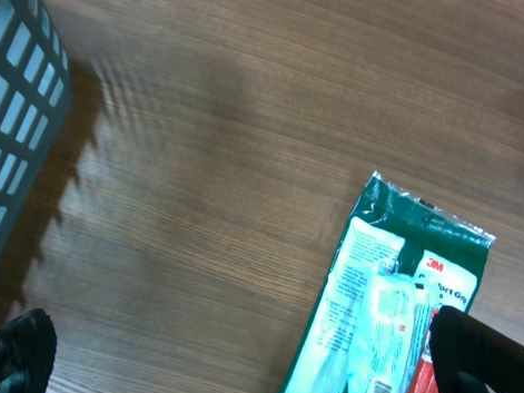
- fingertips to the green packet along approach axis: 20.6 cm
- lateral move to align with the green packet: 14.5 cm to the right
